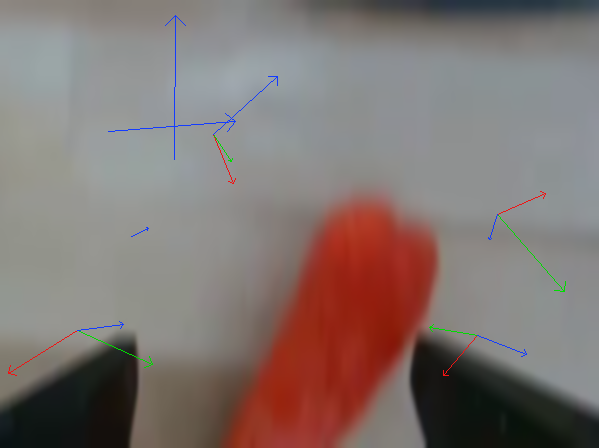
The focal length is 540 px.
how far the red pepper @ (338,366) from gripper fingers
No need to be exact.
About 3cm.

